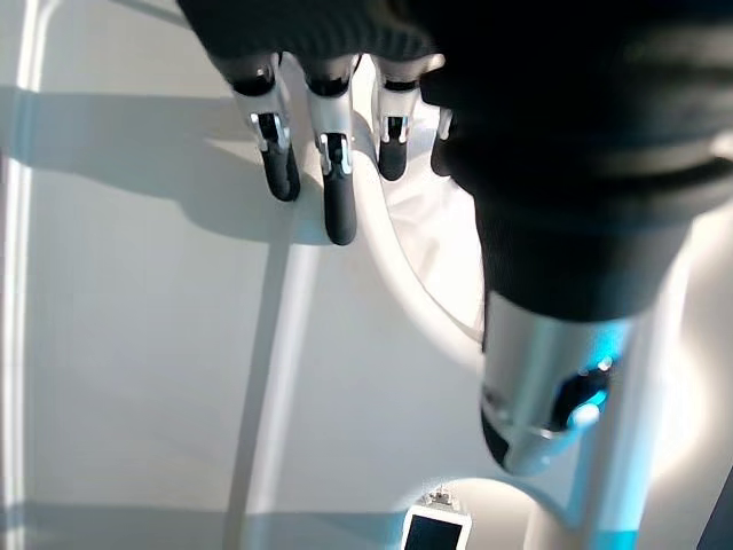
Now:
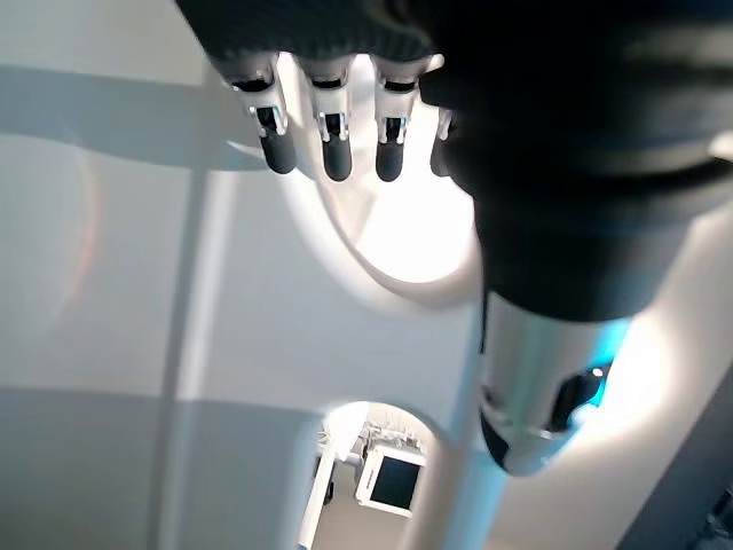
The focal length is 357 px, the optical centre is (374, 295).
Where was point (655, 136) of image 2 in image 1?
on the gripper
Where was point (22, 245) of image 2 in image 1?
[92, 327]
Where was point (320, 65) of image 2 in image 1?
on the gripper
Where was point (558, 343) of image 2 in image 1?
on the gripper
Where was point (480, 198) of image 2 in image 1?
on the gripper
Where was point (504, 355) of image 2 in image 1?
on the gripper
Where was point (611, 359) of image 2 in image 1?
on the gripper
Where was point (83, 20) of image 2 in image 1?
[172, 102]
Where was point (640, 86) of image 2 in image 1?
on the gripper
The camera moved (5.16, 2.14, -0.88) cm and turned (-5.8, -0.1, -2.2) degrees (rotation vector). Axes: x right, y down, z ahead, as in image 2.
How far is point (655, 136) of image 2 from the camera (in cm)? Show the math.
Same point in image 1: it moves with the camera, so can't triangulate
Estimated depth ≈ 4.6 cm
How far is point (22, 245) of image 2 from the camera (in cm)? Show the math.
Same point in image 1: (92, 327)
Lens distortion: small
Corrected for the turn = (92, 327) rotated by (5.8, 0.1, 2.2) degrees = (93, 280)
Parallax in x = 93 − 22 = 71 px
Pixels from centre = 93 − 374 = -281 px
Depth = (focal length × move right − pixels from centre × move ahead) / parallax = (357 × 5.16 − (-281) × (-0.88)) / 71 = (1842.12 − 247.28) / 71 = 1594.84 / 71 = 22.5 cm
